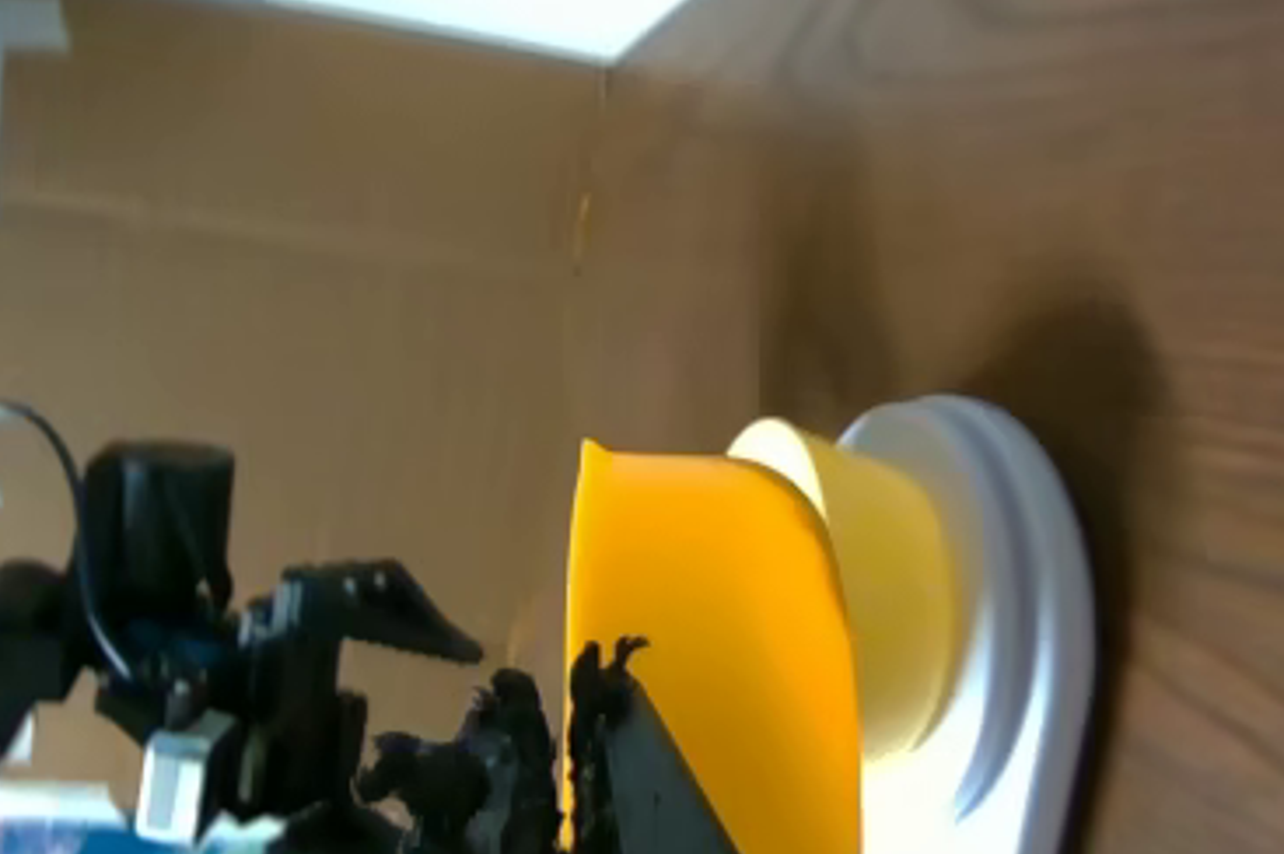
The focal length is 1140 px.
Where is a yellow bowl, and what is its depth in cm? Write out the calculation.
Pixel: (890, 547)
Endpoints: (811, 435), (937, 717)
Size in pixels = sqrt((937 - 811)**2 + (717 - 435)**2) = 309 px
Actual size ~ 8.9 cm
Depth = focal length * actual size / size in pixels = 1140 * 8.9 / 309 = 32.8 cm
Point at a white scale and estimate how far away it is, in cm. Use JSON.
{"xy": [967, 796], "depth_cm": 33.0}
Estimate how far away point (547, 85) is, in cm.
113.9
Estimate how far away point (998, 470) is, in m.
0.341
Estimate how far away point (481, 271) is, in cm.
114.7
